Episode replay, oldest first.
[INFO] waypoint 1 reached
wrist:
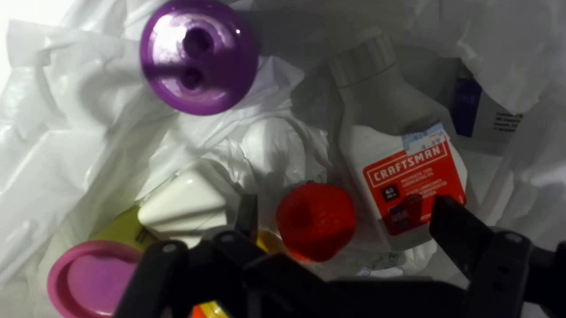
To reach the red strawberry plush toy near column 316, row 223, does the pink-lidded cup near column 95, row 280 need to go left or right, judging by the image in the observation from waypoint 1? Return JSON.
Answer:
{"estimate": "right"}
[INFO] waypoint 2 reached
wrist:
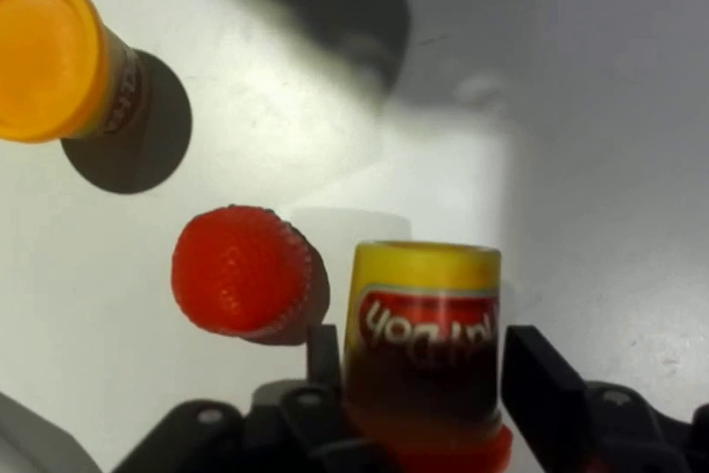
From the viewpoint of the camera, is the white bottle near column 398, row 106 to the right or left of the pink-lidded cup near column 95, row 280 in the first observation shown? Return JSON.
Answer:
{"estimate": "right"}
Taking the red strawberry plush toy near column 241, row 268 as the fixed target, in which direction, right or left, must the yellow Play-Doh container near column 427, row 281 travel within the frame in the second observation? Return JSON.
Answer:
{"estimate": "left"}
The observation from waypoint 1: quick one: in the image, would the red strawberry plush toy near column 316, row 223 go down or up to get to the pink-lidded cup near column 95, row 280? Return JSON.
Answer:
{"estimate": "down"}
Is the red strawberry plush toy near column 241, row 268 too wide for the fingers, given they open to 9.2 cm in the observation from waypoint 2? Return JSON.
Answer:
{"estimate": false}
